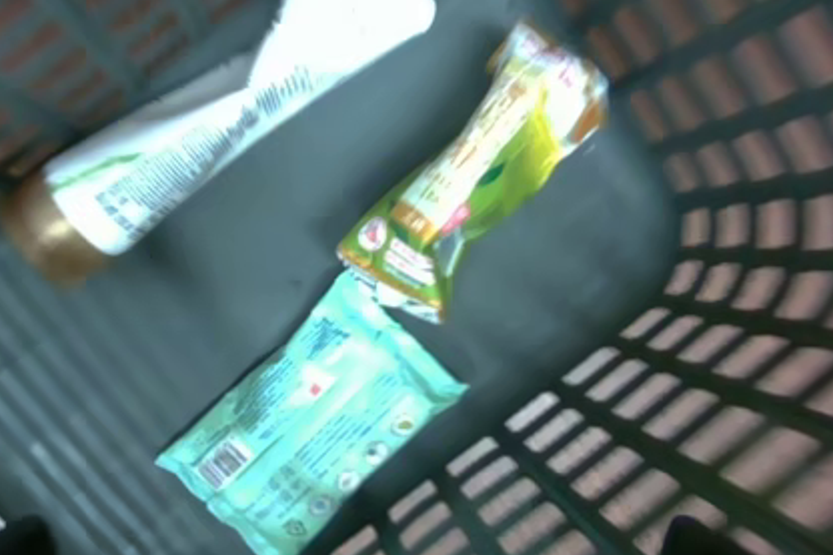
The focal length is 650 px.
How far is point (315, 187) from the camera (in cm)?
32.1
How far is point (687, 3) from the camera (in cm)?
24.2
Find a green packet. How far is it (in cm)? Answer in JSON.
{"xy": [327, 409], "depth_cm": 31.9}
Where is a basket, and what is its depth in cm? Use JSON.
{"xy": [709, 339], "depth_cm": 27.4}
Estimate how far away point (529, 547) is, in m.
0.244
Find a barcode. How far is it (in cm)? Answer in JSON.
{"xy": [229, 459], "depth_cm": 32.3}
